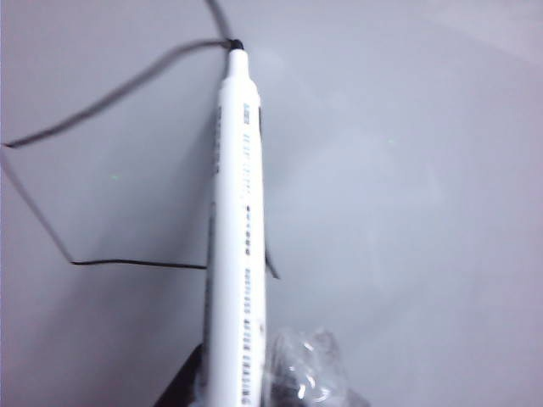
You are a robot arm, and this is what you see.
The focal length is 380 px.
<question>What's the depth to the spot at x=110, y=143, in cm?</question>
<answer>16.7 centimetres</answer>
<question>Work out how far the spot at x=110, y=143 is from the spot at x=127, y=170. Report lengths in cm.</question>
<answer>1.4 centimetres</answer>
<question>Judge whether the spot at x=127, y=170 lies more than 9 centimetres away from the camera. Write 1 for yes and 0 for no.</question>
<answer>1</answer>
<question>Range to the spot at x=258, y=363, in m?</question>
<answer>0.087 metres</answer>
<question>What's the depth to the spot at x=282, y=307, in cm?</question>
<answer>20.0 centimetres</answer>
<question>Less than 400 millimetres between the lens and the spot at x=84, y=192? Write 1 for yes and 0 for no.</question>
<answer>1</answer>
